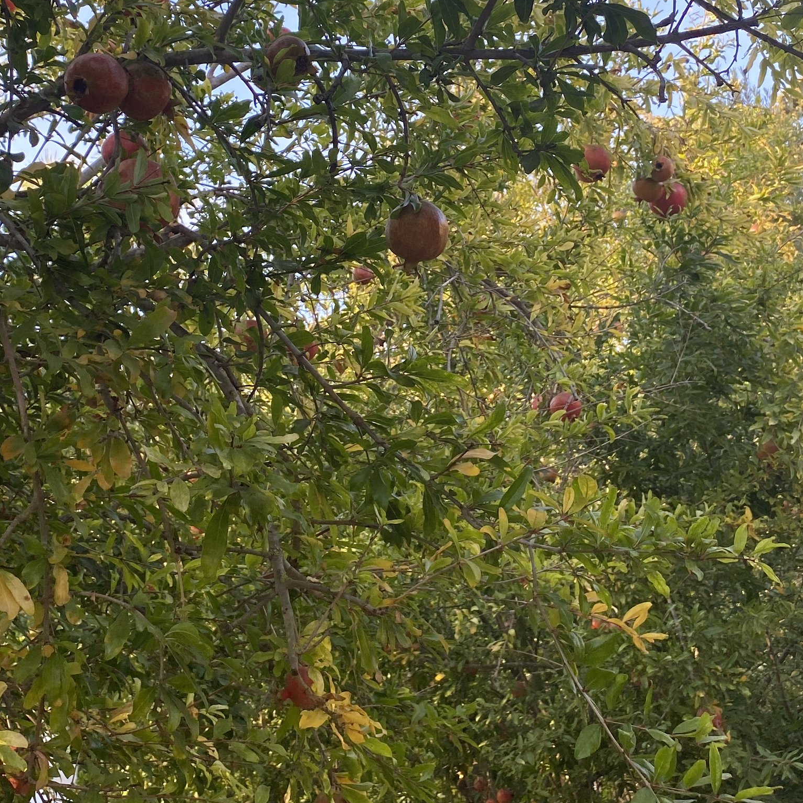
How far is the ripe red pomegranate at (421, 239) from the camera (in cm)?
238.7
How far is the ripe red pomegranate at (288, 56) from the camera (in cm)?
247.7
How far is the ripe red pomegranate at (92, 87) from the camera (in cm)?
223.6
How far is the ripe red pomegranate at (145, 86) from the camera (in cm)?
232.8
